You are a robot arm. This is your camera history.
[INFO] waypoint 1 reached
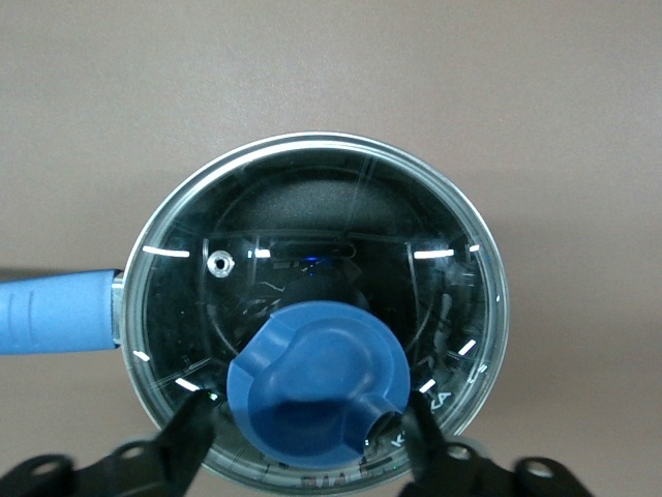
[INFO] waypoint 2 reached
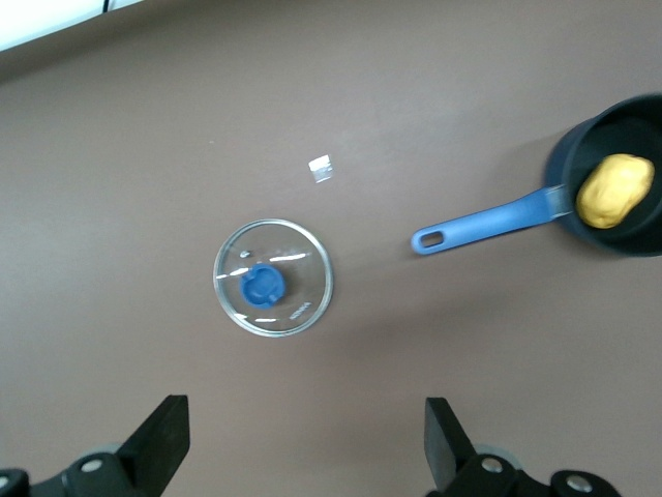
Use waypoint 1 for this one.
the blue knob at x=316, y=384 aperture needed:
59 millimetres
